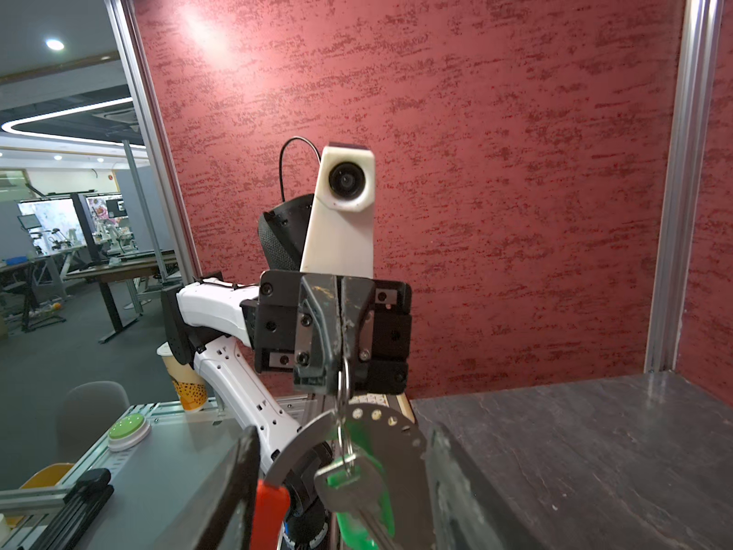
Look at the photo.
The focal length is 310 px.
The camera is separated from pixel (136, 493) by 55.2 cm.
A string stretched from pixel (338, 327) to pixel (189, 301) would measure 36.9 cm.
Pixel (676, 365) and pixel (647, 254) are 24.3 cm apart.
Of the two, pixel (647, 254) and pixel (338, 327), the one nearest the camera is pixel (338, 327).
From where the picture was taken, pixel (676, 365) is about 74.6 cm away.
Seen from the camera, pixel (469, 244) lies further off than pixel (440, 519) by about 60.2 cm.
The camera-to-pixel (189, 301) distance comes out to 42.0 cm.
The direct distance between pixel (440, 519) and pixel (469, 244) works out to 64.7 cm.
